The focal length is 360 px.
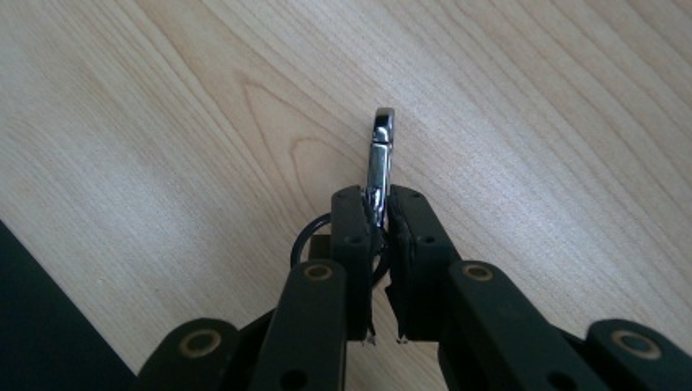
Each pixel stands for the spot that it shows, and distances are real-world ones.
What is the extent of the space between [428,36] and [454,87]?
2.1 cm

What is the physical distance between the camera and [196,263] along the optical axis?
0.417 ft

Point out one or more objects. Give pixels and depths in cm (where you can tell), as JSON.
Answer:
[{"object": "shiny metal snap clasp", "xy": [381, 153], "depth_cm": 9.5}, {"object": "dark ring", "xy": [307, 237]}]

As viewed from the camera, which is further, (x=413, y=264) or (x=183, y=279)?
(x=183, y=279)

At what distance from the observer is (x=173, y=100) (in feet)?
0.421

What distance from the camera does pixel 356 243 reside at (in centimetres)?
7.7

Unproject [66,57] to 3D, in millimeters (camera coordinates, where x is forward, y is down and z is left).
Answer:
(130, -51, 103)

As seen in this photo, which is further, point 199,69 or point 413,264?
point 199,69

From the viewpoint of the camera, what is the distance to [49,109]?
0.424ft

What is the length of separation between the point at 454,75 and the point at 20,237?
0.168 metres

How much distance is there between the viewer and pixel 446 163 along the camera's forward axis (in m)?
0.126

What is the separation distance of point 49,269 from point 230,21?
0.112 metres

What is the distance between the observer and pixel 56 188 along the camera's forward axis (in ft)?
0.422

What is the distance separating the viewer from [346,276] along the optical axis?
0.072 meters

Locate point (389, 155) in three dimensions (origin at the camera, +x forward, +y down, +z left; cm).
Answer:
(9.5, -1.1, -1.2)

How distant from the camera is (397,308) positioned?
0.086 meters

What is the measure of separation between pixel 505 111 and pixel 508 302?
0.085 meters
